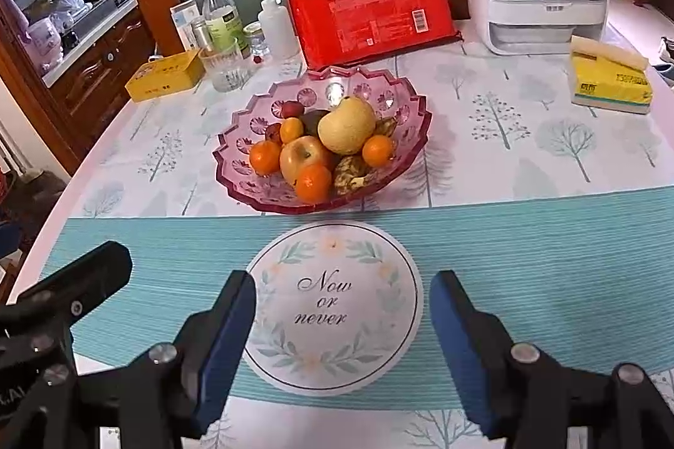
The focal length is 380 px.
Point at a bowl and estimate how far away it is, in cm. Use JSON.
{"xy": [388, 92], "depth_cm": 52.3}
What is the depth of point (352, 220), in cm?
45.0
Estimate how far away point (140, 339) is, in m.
0.382
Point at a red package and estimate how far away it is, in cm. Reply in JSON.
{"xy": [377, 14], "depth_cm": 63.1}
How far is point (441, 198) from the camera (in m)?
0.445
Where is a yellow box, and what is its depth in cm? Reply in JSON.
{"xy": [175, 73], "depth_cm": 75.1}
